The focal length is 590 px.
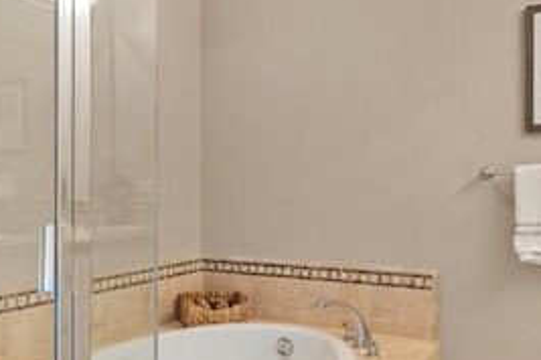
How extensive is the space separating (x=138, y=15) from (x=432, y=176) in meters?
1.56

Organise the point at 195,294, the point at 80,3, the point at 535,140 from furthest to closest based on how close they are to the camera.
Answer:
1. the point at 195,294
2. the point at 535,140
3. the point at 80,3

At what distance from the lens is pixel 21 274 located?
1.51 metres

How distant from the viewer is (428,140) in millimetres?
2645

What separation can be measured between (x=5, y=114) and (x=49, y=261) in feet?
1.96

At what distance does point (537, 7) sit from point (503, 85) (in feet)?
1.07

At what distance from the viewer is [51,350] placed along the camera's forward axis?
4.03ft

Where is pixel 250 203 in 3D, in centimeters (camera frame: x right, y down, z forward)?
(-11, 12, 302)

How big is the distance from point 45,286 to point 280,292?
183 centimetres

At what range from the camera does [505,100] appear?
8.26ft

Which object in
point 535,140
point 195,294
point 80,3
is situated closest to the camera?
point 80,3

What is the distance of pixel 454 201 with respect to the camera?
2594 mm

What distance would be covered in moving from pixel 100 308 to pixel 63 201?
0.27 meters

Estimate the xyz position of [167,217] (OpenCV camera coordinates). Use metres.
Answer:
(-0.52, 0.19, 2.89)

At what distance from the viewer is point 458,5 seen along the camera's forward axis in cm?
260

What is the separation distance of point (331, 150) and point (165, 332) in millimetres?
1149

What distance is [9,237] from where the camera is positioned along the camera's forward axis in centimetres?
161

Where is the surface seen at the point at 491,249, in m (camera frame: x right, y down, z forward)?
(0.91, 0.30, 2.53)

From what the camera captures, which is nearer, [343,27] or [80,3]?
[80,3]

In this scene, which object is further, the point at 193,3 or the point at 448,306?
the point at 193,3

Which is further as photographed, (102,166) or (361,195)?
(361,195)

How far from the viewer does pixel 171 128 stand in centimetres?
292

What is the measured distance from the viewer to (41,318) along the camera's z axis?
4.34 ft
